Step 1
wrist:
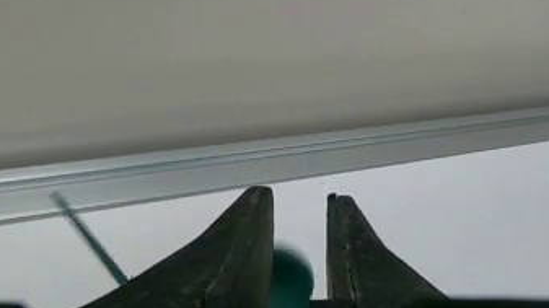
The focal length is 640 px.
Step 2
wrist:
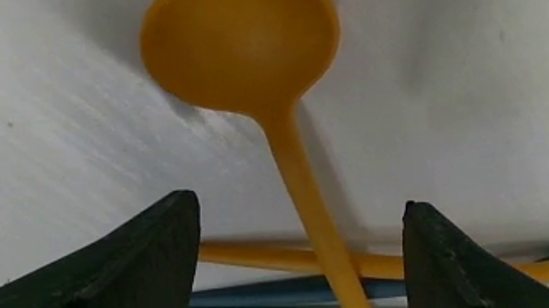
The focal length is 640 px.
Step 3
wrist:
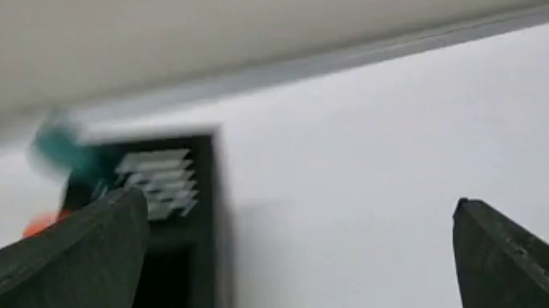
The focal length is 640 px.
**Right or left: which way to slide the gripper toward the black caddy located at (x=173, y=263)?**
Left.

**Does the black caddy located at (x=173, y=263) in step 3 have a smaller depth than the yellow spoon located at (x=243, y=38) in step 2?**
No.

